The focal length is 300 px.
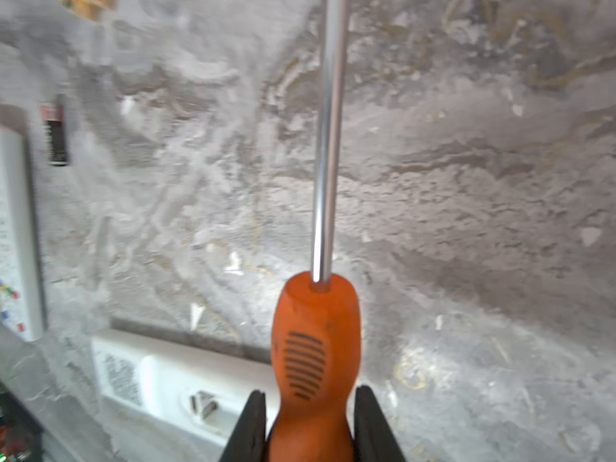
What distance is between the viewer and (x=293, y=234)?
15.3cm

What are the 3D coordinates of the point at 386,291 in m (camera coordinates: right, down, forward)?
(0.035, 0.026, 0.137)

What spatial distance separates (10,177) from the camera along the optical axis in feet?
0.790

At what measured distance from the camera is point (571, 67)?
0.099m

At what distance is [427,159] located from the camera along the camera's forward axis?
0.121 meters

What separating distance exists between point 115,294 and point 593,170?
0.923 ft

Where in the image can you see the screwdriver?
(316, 334)

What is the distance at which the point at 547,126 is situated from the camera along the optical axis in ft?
0.340

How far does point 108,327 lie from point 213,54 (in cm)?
21.2

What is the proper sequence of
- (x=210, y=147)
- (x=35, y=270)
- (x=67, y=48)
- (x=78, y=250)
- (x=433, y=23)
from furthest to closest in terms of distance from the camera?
(x=35, y=270), (x=78, y=250), (x=67, y=48), (x=210, y=147), (x=433, y=23)

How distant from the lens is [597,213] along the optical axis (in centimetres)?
10.1

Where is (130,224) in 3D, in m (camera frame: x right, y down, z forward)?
(-0.123, -0.004, 0.209)

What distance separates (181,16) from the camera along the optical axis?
162 mm

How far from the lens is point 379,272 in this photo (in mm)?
137

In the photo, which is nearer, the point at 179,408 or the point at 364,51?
the point at 364,51

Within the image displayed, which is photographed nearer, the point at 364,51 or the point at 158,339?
the point at 364,51

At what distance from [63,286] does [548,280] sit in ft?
1.117

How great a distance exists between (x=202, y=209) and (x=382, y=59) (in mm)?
119
